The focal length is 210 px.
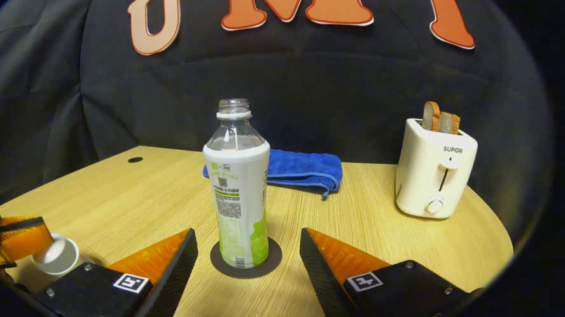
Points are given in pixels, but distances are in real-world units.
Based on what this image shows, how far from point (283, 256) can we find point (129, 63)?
2.558ft

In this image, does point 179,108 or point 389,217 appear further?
point 179,108

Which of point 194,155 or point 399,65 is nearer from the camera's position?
point 399,65

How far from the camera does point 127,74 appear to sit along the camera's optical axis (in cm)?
50.7

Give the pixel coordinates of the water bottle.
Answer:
(237, 185)

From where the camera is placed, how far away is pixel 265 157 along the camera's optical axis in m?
0.160

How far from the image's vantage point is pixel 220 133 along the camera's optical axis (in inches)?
6.03

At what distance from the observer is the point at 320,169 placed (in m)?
0.398

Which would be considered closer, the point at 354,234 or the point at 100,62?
the point at 354,234

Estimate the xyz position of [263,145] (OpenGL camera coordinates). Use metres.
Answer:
(-0.015, 0.012, -0.161)

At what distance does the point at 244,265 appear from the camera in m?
0.203

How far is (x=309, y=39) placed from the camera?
0.413 m

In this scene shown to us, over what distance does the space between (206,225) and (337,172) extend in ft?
0.880

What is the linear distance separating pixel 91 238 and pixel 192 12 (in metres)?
0.687

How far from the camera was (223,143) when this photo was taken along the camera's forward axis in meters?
0.148

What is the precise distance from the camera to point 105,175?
0.409 meters

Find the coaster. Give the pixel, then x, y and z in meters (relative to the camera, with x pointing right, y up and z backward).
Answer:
(270, 265), at (-0.008, -0.147, -0.217)

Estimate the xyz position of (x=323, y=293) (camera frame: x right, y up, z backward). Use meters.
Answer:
(0.027, -0.085, -0.089)

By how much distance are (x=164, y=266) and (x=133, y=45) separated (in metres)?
0.770
